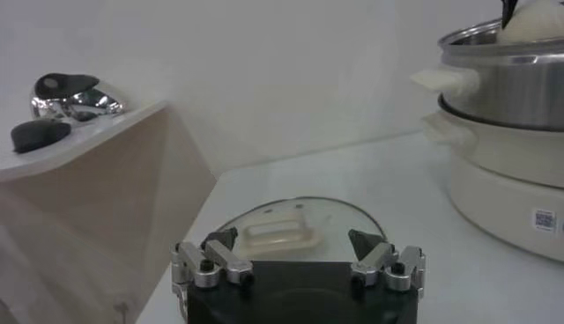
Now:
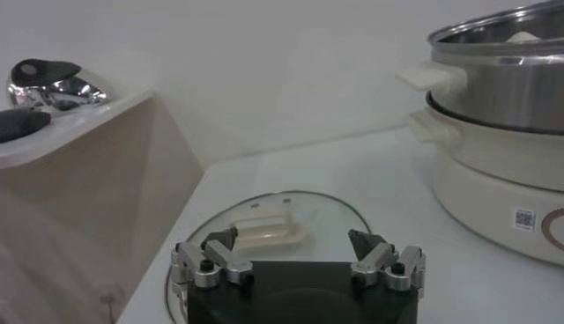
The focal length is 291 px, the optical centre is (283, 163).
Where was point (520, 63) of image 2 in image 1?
[534, 62]
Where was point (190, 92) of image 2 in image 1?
[203, 102]
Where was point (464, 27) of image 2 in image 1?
[475, 30]
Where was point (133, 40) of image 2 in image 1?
[148, 52]
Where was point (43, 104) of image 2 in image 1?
[64, 115]
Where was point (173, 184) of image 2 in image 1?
[186, 192]
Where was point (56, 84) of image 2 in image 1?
[76, 97]
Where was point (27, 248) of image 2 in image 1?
[46, 256]
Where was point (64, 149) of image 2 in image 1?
[82, 159]
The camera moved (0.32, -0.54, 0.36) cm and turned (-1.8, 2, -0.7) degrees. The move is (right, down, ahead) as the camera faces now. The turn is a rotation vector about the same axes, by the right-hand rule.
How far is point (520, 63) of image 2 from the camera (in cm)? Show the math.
Match in image 1: (534, 62)
Lens distortion: small
With the camera's turn undone = (534, 62) rotated by (1.8, -2, 0.7) degrees = (521, 58)
Disparity in y = 58 - 63 = -5 px, too small to triangulate
Estimated depth ≈ 22.5 cm
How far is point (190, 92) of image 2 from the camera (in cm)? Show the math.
Match in image 1: (203, 102)
Lens distortion: small
With the camera's turn undone = (203, 102) rotated by (1.8, -2, 0.7) degrees = (192, 91)
Disparity in x = 192 - 190 = 2 px, too small to triangulate
Estimated depth ≈ 64.5 cm
